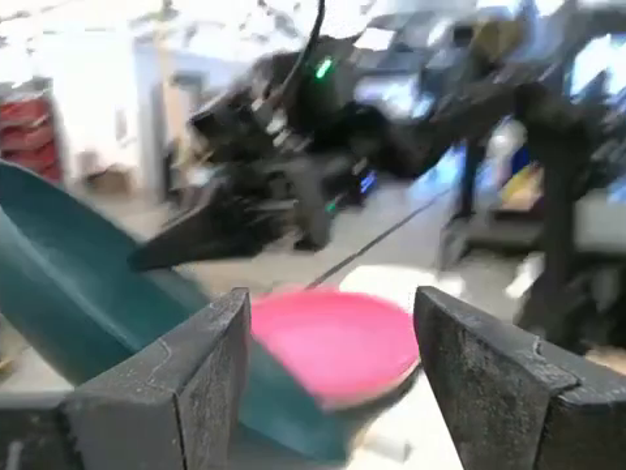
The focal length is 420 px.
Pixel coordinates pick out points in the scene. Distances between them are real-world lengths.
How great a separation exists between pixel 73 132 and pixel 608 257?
22.819 feet

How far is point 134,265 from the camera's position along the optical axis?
278 mm

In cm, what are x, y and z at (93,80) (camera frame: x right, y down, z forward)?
(-319.1, -224.2, 598.0)

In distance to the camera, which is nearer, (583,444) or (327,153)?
(583,444)

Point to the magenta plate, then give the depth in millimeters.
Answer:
(335, 344), 429 millimeters

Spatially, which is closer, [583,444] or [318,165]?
[583,444]

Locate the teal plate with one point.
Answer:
(46, 268)

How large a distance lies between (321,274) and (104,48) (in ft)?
16.143

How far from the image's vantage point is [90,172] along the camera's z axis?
630.2cm

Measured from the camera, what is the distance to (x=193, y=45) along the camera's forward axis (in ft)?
18.889

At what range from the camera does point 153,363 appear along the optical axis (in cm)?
6.6

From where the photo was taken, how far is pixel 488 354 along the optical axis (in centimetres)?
7.3

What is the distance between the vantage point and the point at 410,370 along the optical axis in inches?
13.63

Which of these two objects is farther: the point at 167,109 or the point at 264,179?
the point at 167,109

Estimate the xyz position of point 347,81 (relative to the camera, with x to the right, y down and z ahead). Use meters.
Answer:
(0.028, -0.125, 0.348)

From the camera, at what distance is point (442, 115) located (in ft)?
1.345

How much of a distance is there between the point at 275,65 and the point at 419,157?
147 mm

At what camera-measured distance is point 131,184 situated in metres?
6.270

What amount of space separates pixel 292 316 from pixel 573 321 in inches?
16.33
